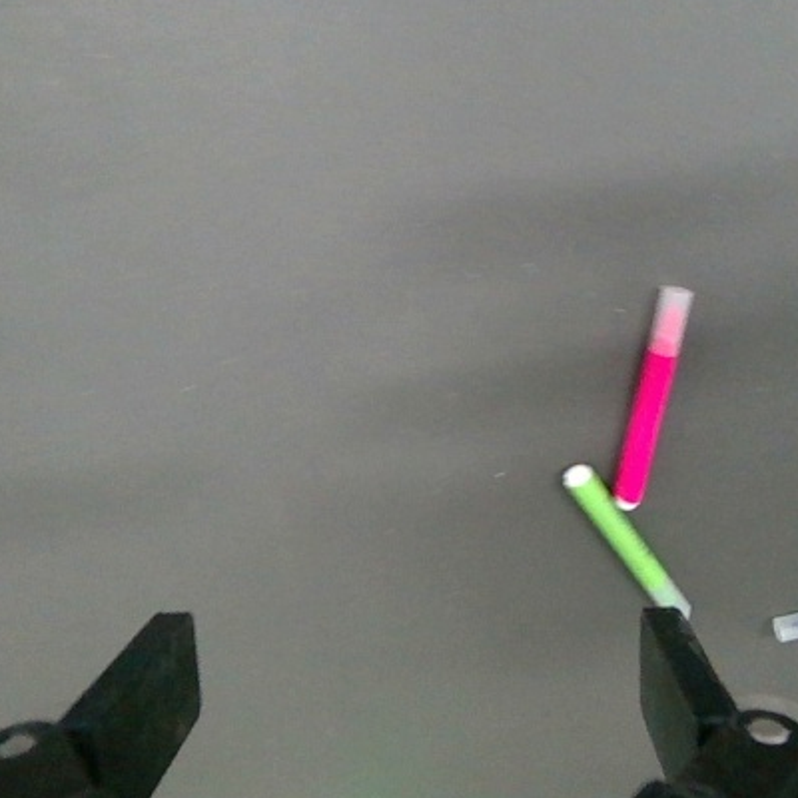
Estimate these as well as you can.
### To grab the pink marker @ (x=675, y=300), do I steer left or right?
right

### Tell me the along-axis distance from the gripper's tips to the pink marker @ (x=675, y=300). I need it in cm. Just the number.
25.3

